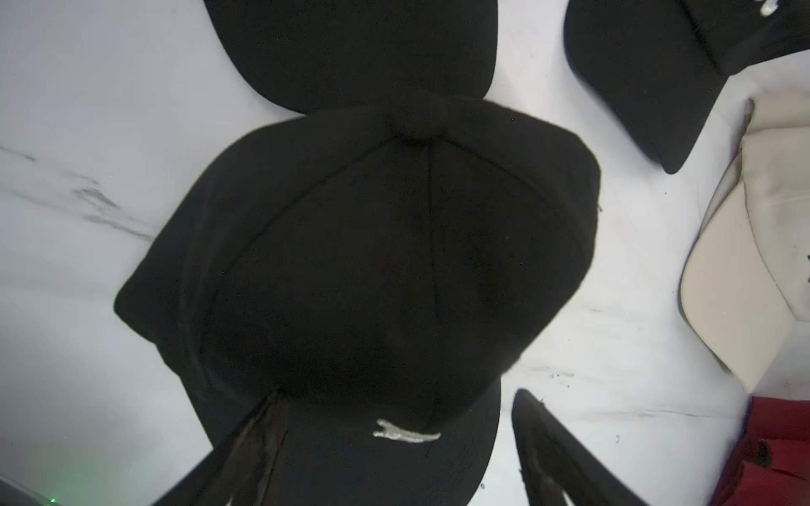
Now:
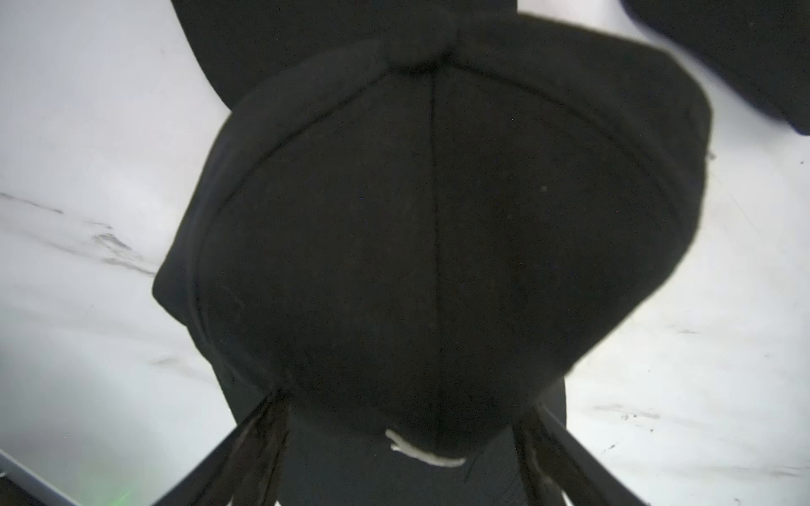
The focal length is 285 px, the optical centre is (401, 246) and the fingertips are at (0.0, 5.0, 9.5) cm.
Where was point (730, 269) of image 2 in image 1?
[622, 264]
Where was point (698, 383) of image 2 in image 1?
[599, 349]
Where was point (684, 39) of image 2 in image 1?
[601, 89]
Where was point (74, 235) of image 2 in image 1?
[50, 187]
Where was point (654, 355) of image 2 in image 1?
[572, 327]
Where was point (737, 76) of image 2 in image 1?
[632, 125]
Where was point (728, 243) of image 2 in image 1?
[621, 245]
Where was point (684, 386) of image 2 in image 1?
[590, 352]
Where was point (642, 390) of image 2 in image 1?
[563, 355]
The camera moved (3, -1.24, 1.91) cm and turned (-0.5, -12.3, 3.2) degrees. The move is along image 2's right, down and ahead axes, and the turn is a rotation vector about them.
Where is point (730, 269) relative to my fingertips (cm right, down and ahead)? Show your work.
Match in image 1: (622, 264)
Lens distortion: small
With the camera's turn undone = (622, 264) rotated by (0.5, 12.3, -3.2) degrees = (742, 248)
Shift in y = 248 - 269 = -21 px
Pixels from centre = 248 - 246 = 2 px
Depth = (focal length * move down - pixels from centre * move ahead) / shift = (285 * (-1.24) - 2 * 1.91) / (-21) = (-353.4 - 3.82) / (-21) = -357.22 / (-21) = 17.0 cm
Right of the camera = (x - centre x) * depth / focal length = (730 - 401) * 17.0 / 285 = 19.6 cm
Down from the camera = (y - centre y) * depth / focal length = (269 - 246) * 17.0 / 285 = 1.4 cm
Offset = (right, down, depth) - fingertips = (19.6, 1.4, 17.0) - (0.0, 5.0, 9.5) = (19.6, -3.6, 7.5) cm
Would closing now pinch that exact spot? no
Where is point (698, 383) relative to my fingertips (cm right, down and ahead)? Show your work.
Match in image 1: (599, 349)
Lens distortion: small
With the camera's turn undone = (599, 349) rotated by (0.5, 12.3, -3.2) degrees = (714, 352)
Shift in y = 352 - 383 = -31 px
Pixels from centre = 352 - 246 = 106 px
Depth = (focal length * move down - pixels from centre * move ahead) / shift = (285 * (-1.24) - 106 * 1.91) / (-31) = (-353.4 - 202.46) / (-31) = -555.86 / (-31) = 17.9 cm
Right of the camera: about 18.7 cm
Down from the camera: about 8.1 cm
Offset = (right, down, depth) - fingertips = (18.7, 8.1, 17.9) - (0.0, 5.0, 9.5) = (18.7, 3.1, 8.4) cm
Would closing now pinch that exact spot? no
